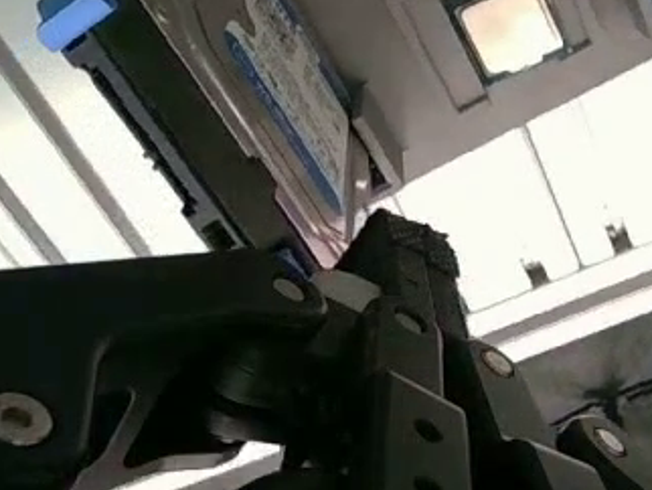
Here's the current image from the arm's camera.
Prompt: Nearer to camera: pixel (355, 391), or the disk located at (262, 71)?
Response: pixel (355, 391)

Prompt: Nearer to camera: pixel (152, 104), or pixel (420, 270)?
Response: pixel (420, 270)

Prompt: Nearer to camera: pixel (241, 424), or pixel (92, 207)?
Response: pixel (241, 424)

